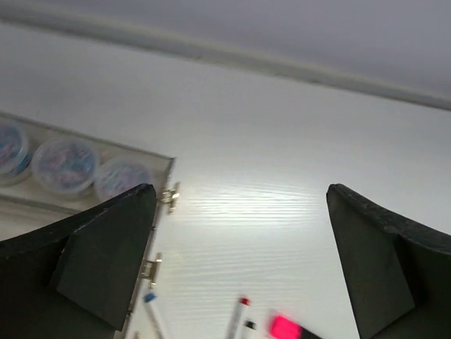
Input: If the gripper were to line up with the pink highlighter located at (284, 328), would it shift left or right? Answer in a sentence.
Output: That's right.
